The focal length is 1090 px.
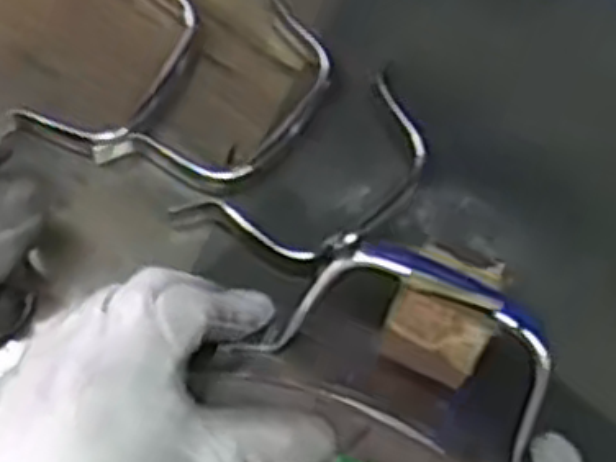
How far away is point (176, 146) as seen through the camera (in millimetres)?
477

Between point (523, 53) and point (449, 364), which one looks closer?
point (449, 364)

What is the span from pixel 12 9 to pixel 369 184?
0.186 meters

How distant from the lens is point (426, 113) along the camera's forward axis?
0.490 m

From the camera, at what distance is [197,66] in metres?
0.491

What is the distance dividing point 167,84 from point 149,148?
0.032 m

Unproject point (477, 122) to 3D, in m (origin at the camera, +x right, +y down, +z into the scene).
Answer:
(0.075, -0.048, 0.491)

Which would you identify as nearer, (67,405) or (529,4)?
(67,405)

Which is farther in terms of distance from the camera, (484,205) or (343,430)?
(484,205)

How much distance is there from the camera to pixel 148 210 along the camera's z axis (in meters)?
0.470

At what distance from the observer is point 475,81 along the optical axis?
49.8cm

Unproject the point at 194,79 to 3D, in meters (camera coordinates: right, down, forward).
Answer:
(-0.051, -0.068, 0.489)

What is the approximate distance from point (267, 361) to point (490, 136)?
164mm

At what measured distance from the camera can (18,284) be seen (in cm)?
43.7

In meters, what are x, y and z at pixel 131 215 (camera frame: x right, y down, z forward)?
(-0.076, -0.007, 0.470)

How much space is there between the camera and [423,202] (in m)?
0.477

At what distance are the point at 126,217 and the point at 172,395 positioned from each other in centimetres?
12.8

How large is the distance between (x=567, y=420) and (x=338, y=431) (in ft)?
0.420

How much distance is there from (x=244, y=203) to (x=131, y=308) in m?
0.108

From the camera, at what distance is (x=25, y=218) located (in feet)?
1.351

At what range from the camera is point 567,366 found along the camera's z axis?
46.1cm
